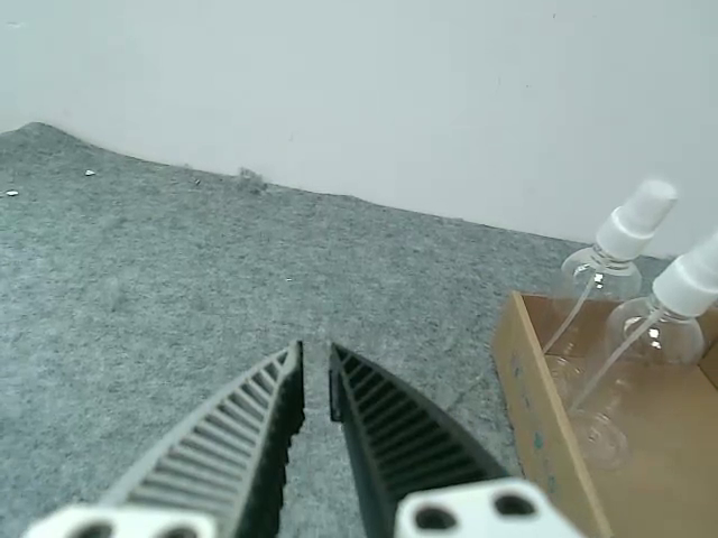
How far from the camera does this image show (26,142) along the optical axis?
0.509 m

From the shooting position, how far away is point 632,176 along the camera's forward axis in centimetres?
43.8

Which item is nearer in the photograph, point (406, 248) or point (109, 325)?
point (109, 325)

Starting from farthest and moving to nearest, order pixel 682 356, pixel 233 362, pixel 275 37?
pixel 275 37, pixel 233 362, pixel 682 356

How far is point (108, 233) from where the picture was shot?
0.415 metres

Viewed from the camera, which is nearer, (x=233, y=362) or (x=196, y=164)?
(x=233, y=362)

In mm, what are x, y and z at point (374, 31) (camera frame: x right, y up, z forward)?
(14, 195, 413)

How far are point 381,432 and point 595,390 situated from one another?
9.48 inches

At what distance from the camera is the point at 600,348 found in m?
0.257

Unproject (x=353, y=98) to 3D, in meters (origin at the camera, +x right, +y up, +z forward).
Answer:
(-0.003, 0.153, 0.448)

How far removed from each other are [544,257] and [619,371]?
215 mm

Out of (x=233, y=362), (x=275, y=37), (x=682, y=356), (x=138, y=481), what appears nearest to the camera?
(x=138, y=481)

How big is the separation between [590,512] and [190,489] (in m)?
0.180

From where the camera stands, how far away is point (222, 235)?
0.427 metres

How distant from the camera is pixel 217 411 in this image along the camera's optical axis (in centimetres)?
10.1

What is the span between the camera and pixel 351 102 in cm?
45.0

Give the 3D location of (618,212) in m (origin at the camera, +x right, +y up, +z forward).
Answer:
(0.128, 0.029, 0.249)

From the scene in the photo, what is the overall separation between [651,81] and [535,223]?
14.7 centimetres

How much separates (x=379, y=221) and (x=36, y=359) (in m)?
0.290

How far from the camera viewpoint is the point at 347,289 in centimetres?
38.4

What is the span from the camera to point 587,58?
1.293 ft

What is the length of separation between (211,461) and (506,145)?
416 millimetres

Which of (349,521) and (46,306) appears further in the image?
(46,306)
